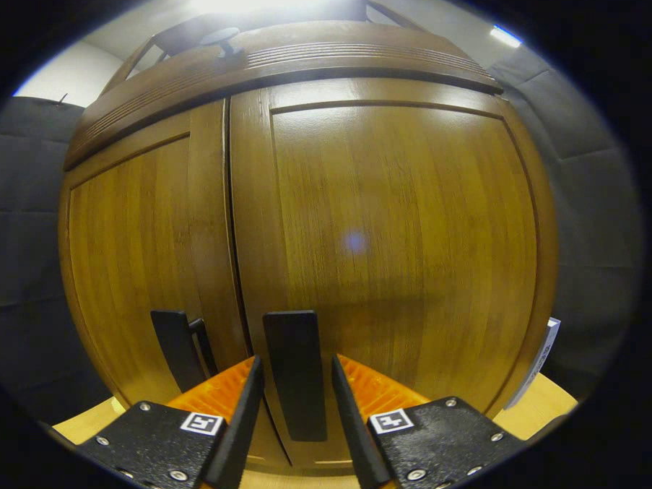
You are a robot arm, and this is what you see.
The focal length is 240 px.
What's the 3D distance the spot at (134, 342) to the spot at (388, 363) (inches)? Around 9.3in
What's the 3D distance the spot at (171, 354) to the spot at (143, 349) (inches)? Around 3.6in
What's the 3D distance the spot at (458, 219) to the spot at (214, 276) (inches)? Around 6.9in
